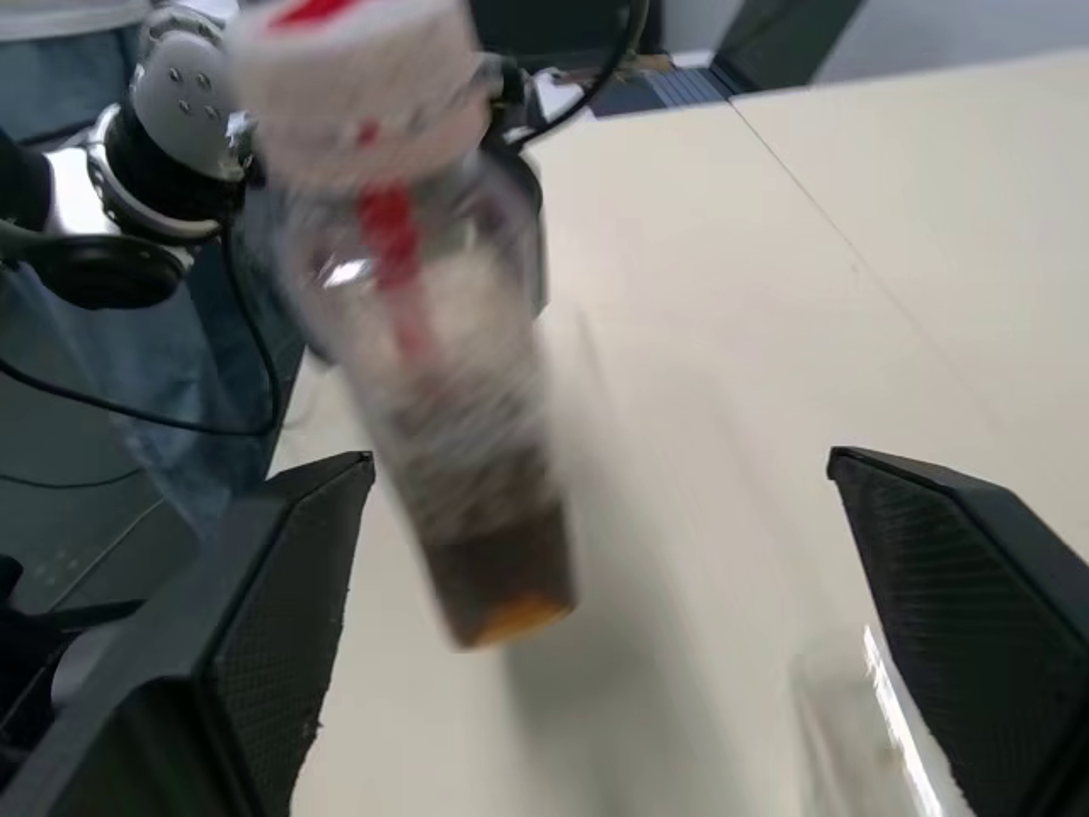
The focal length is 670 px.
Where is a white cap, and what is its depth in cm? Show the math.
Pixel: (364, 92)
Edge pixels: (242, 105), (478, 71)
Apparent size = √((478 − 242)² + (105 − 71)²) = 238 px
Physical size ≈ 4.1 cm
Distance from the camera = focal length × physical size ÷ apparent size = 670 × 4.1 ÷ 238 = 11.5 cm
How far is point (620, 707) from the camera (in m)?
0.251
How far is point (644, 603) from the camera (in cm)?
27.7
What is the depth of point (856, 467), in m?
0.096
